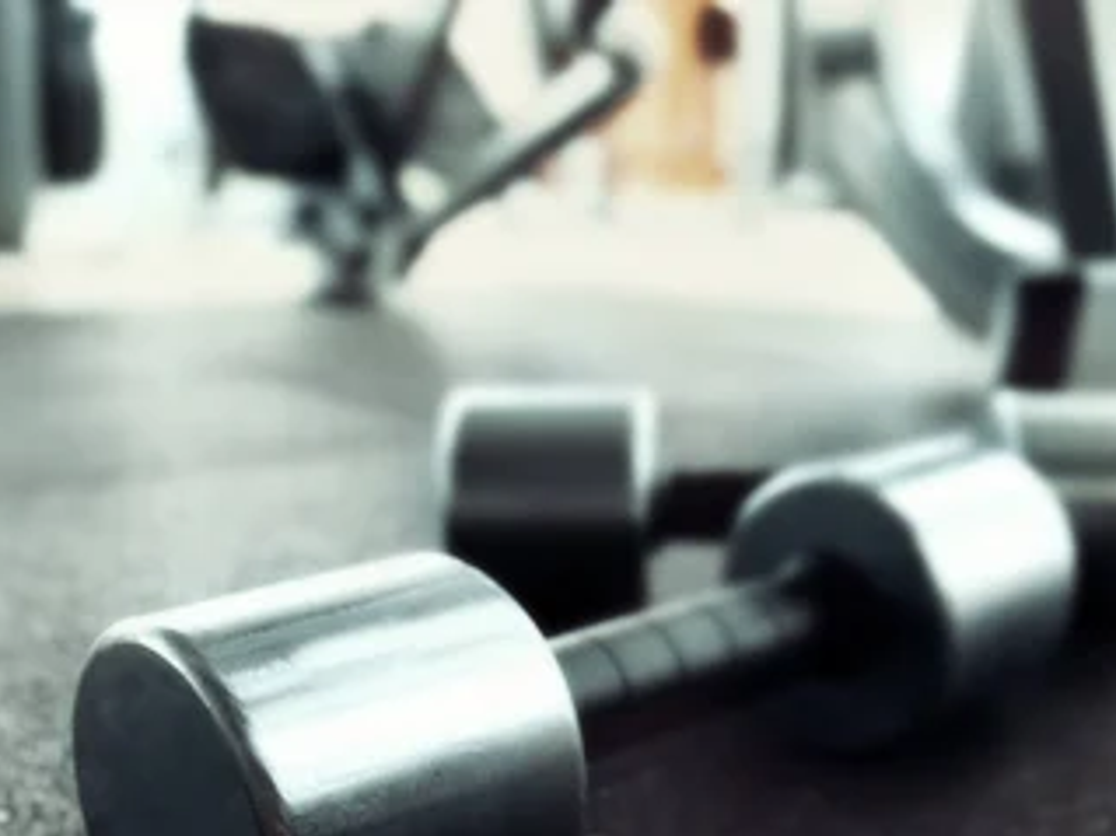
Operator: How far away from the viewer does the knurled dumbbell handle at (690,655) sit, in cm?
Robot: 67.3
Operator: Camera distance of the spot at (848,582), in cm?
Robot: 74.2
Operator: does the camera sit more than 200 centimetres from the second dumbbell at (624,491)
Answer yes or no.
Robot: no
